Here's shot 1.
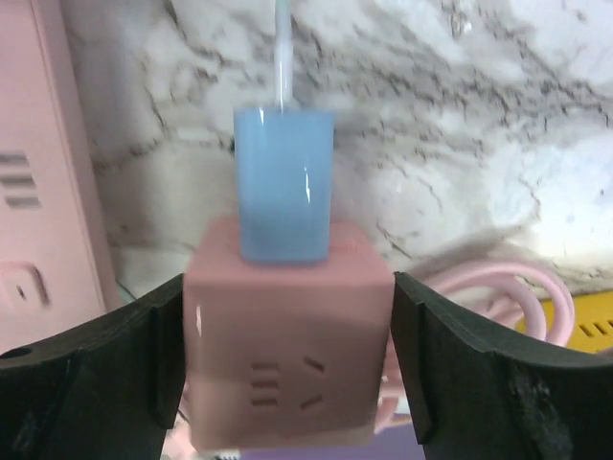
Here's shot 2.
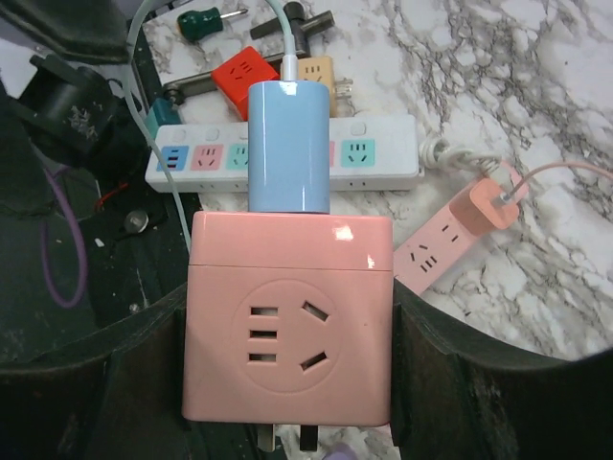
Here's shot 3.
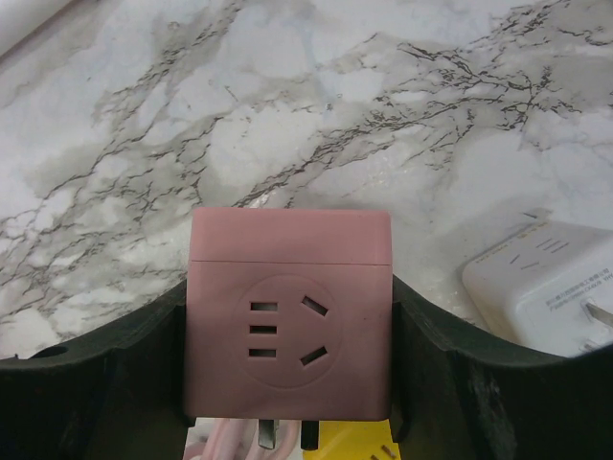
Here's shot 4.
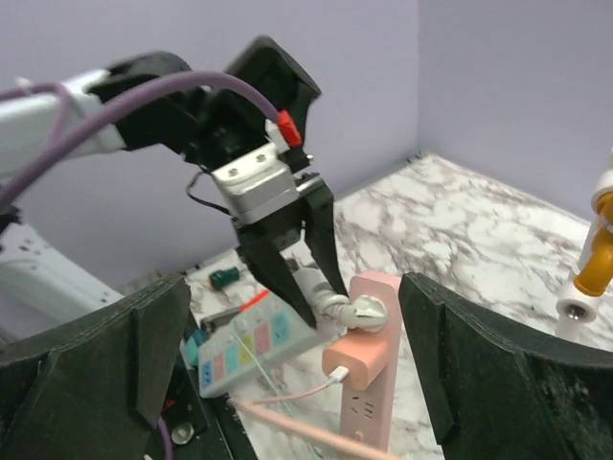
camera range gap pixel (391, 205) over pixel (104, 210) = 154mm
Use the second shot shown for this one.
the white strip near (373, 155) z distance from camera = 386mm
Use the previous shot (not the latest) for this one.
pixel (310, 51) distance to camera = 206mm
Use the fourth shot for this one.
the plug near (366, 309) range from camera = 311mm
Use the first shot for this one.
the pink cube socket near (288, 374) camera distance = 107mm
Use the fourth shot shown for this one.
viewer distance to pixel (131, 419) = 100mm
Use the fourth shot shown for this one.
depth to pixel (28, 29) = 523mm
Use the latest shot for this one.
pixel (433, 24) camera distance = 816mm
